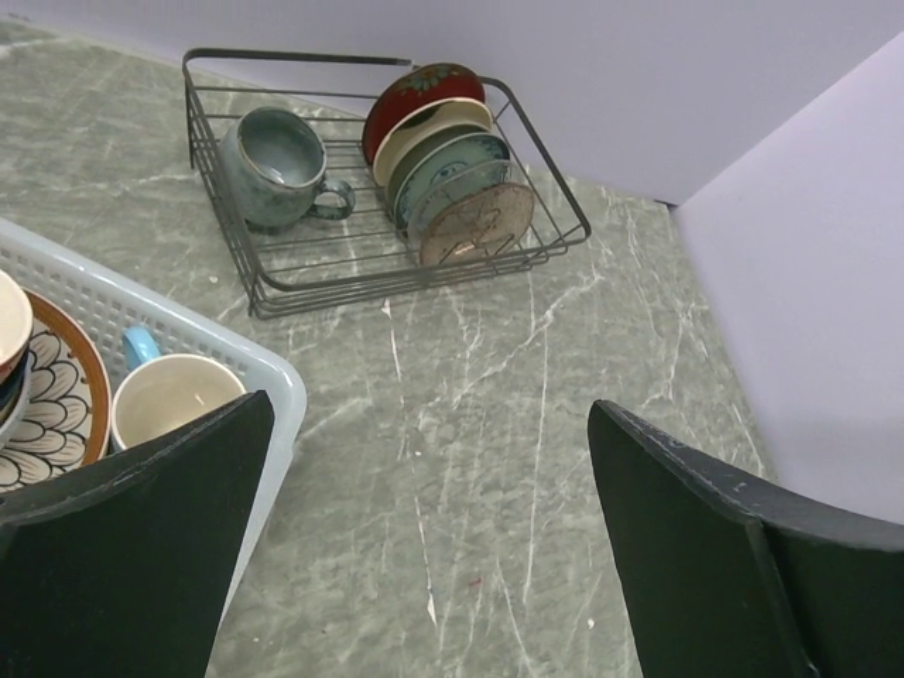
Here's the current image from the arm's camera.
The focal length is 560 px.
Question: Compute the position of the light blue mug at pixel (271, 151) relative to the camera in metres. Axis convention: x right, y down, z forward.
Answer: (-0.165, -0.177, 0.509)

